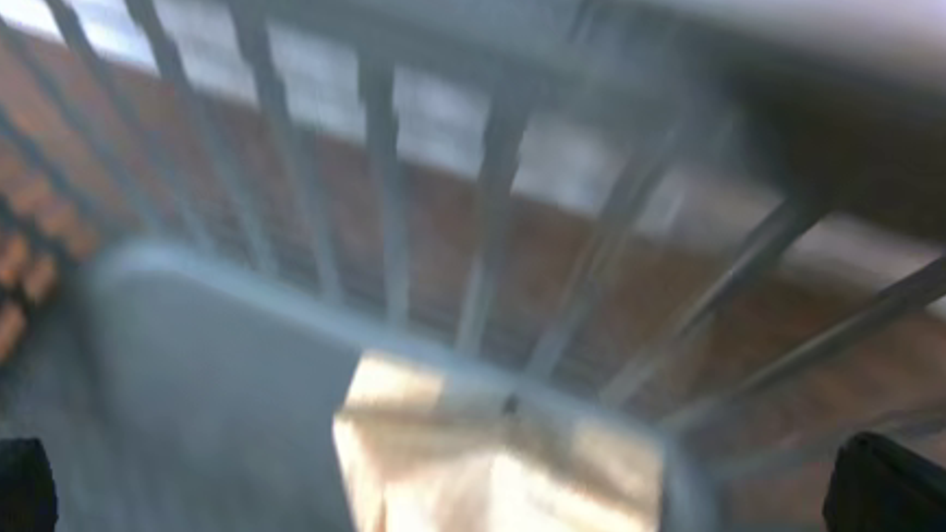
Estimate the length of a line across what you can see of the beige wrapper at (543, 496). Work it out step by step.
Physical span ≈ 15.2 cm
Edges: (349, 496), (659, 496)
Span in pixels = 659 − 349 = 310 px
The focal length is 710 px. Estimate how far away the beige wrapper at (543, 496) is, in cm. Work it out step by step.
Distance from the camera = focal length × physical span ÷ span in pixels = 710 × 15.2 ÷ 310 = 34.8 cm
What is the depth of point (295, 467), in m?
0.35
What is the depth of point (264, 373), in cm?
36.7
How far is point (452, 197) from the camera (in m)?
0.23
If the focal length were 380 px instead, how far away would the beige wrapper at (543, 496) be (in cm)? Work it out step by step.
Distance from the camera = focal length × physical span ÷ span in pixels = 380 × 15.2 ÷ 310 = 18.6 cm
